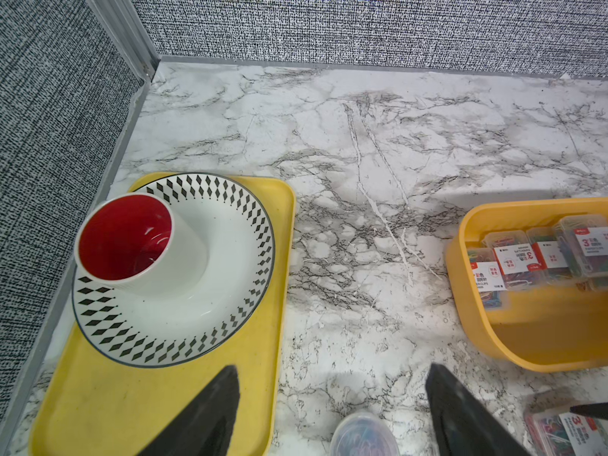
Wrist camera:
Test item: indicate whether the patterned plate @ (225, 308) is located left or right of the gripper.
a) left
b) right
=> a
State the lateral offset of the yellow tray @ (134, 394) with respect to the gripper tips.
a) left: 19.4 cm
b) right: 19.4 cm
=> a
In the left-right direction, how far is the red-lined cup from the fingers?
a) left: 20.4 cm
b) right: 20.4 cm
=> a
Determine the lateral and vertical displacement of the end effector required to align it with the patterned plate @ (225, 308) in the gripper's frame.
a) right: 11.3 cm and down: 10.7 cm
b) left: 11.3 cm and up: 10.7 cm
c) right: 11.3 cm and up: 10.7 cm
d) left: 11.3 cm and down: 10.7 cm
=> d
